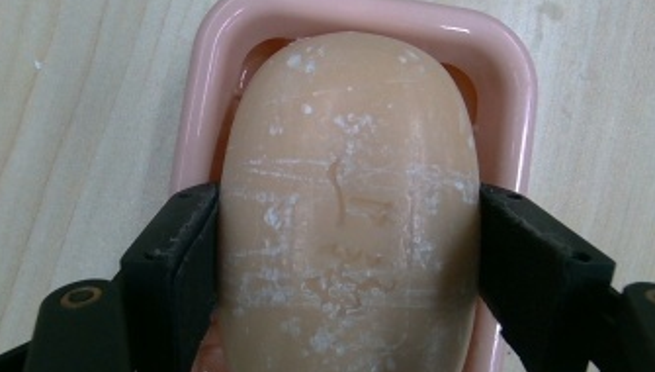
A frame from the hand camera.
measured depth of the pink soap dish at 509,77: 11 centimeters.
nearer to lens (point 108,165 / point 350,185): Point 350,185.
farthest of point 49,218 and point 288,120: Point 49,218.
